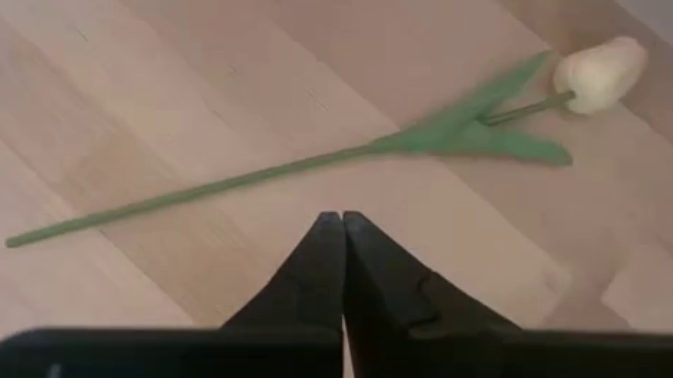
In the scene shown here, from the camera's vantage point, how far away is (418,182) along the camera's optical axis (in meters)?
0.249

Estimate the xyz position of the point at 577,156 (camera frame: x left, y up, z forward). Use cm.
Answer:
(-12.9, 1.8, 26.2)

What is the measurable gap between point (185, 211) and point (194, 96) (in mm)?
60

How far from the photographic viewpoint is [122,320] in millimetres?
222

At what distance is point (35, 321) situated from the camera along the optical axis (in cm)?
21.6

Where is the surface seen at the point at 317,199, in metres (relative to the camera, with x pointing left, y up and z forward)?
(0.010, -0.005, 0.241)

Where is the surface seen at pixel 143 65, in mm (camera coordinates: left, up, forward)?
(102, 65, 235)

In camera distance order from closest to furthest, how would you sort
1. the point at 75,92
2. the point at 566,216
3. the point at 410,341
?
1. the point at 410,341
2. the point at 75,92
3. the point at 566,216

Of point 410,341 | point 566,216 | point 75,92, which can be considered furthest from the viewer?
point 566,216

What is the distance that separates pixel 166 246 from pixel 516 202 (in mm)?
182

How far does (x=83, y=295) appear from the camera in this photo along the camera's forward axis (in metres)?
0.220

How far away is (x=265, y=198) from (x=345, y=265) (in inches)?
6.17

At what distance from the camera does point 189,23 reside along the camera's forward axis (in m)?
0.240

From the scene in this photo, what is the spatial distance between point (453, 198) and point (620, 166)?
0.095m

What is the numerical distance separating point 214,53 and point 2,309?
165 millimetres

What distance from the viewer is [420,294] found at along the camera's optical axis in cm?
7.1

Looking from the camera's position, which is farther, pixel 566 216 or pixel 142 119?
pixel 566 216

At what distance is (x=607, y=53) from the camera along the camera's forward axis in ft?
0.791

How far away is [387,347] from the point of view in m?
0.069

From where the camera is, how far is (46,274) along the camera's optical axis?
0.717 ft

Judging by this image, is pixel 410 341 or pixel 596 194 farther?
pixel 596 194

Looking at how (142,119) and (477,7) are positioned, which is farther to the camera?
(477,7)

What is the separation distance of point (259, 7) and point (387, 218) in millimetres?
132
